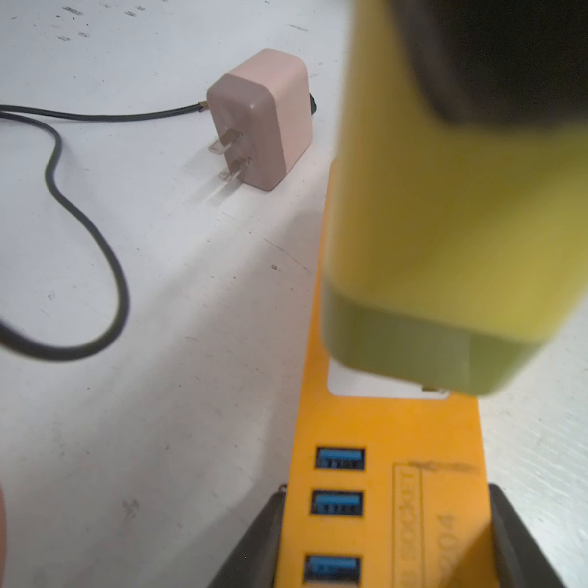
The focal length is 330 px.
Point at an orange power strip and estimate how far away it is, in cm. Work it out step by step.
Location: (387, 437)
Opposite edges: (298, 409), (478, 409)
Size in the image = 478 - 298 = 180 px
Actual size: about 4.9 cm
Depth = focal length * actual size / size in the image = 330 * 4.9 / 180 = 9.0 cm
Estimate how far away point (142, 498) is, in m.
0.114
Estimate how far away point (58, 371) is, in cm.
13.3
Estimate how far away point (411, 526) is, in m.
0.077
